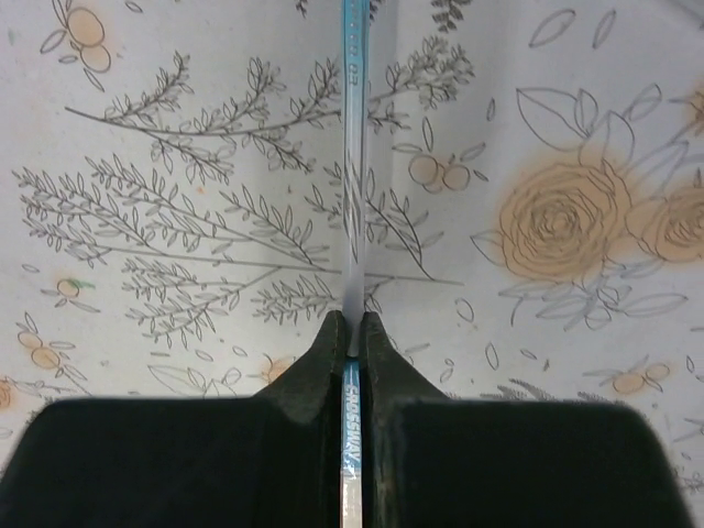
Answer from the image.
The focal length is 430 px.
What's the distance from my viewpoint to the surface at (293, 268)?
Maybe 15.3cm.
Depth estimate for the surface at (591, 84), please.
About 11.8cm.
How far away from the viewer does the surface at (190, 55) sit?
Its depth is about 12.2cm.
Report the point-to-point distance between the surface at (39, 382) and the surface at (591, 84).
24.1cm
Less than 10cm from the camera: is that where the surface at (178, 360) is?
no
Tell me which of the surface at (683, 150) and the surface at (39, 382) is more distant from the lens.
The surface at (39, 382), I'd say.
Depth estimate for the surface at (188, 44), please.
That's 12.1cm.
